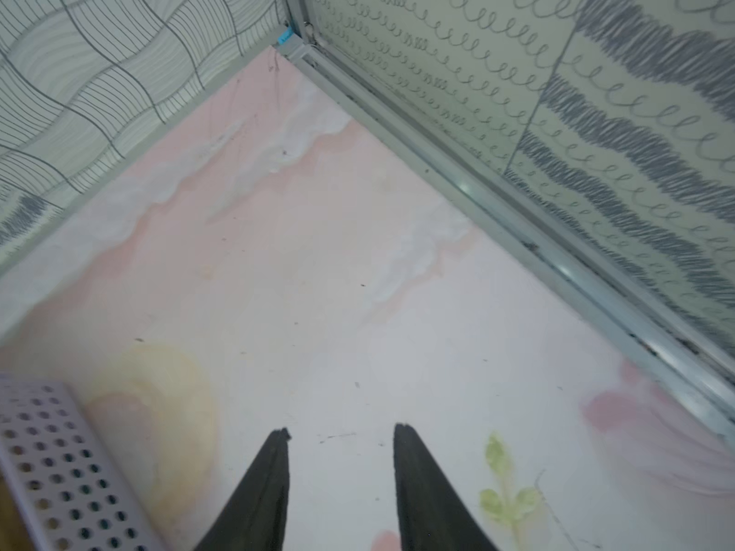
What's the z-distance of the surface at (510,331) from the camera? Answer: about 26.7 cm
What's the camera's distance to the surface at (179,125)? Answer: about 37.8 cm
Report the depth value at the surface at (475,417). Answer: about 25.0 cm
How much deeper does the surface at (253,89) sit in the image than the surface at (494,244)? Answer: about 8.6 cm
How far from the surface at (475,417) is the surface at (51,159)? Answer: about 52.3 cm
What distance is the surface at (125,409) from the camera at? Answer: about 27.1 cm
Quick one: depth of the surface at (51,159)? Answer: about 33.1 cm
